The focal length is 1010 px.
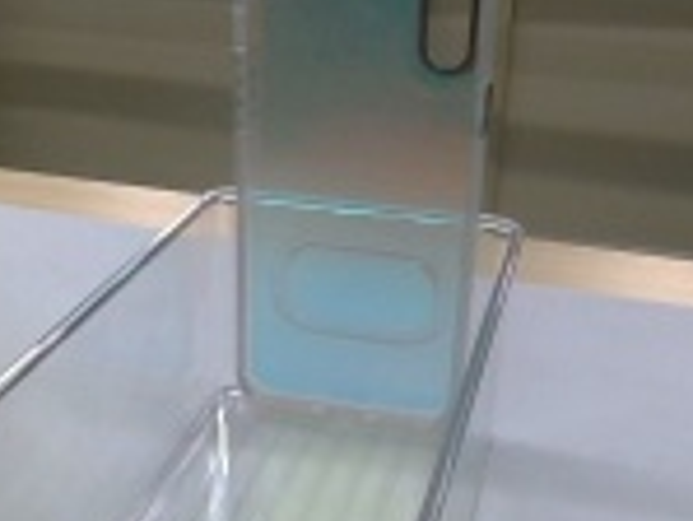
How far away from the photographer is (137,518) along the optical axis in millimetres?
281

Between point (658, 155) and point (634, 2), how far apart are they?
22.7cm

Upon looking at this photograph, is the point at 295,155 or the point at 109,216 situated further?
the point at 109,216

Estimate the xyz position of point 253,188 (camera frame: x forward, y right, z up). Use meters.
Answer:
(0.314, -0.029, 0.022)

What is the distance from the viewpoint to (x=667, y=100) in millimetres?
1501

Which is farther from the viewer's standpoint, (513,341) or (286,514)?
(513,341)

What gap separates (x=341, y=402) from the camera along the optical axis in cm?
33.5

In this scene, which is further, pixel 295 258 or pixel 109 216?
pixel 109 216

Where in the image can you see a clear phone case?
[365, 174]

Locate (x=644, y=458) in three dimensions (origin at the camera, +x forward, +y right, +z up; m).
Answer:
(0.319, 0.093, -0.062)

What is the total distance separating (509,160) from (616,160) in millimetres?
158

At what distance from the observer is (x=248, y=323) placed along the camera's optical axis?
332 mm

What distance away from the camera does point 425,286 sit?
1.035ft

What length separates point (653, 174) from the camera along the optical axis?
1.548m

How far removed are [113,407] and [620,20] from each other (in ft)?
4.413

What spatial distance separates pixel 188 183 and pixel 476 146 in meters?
1.439

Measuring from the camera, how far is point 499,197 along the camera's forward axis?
162.0 cm

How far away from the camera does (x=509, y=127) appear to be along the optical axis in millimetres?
1572
